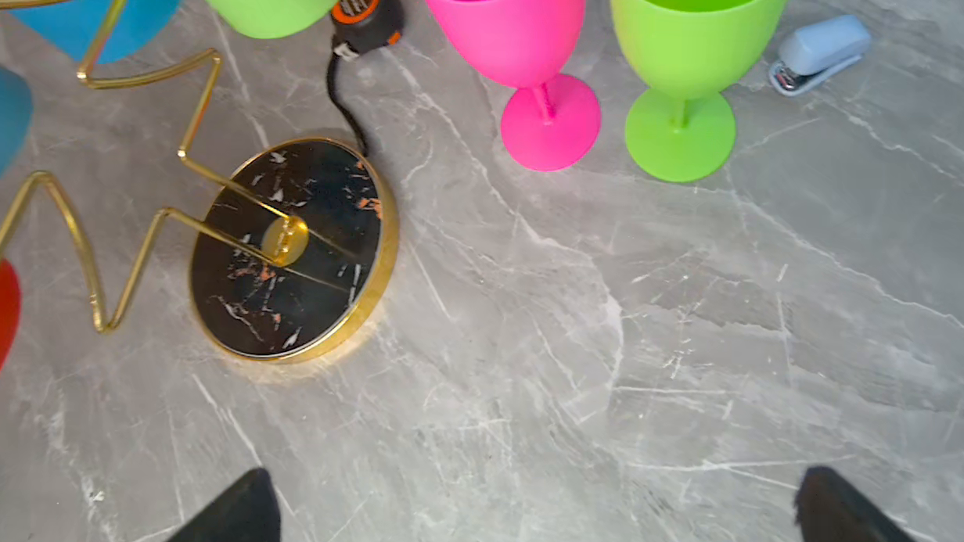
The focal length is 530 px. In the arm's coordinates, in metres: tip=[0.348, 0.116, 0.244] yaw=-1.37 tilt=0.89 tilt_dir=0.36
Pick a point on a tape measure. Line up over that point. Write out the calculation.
Tape measure: pixel (366, 8)
Going straight down, the gripper lands at: (622, 458)
Error right in the image ≈ -0.181 m
Error up in the image ≈ 0.301 m
Image right, in the arm's axes = (cos(yaw), sin(yaw)) = (cos(-1.37), sin(-1.37)) = (0.199, -0.980)
Image up, in the arm's axes = (-sin(yaw), cos(yaw)) = (0.980, 0.199)
Move = error right · image right + error up · image up = -0.181 · (0.199, -0.980) + 0.301 · (0.980, 0.199) = (0.259, 0.237) m
Goal = tip + move = (0.348, 0.116) + (0.259, 0.237) = (0.607, 0.353) m
Length of the move = √(0.259² + 0.237²) = 0.351 m
Already lined up (within 0.02 m)? 0.351 ≥ 0.02, so no
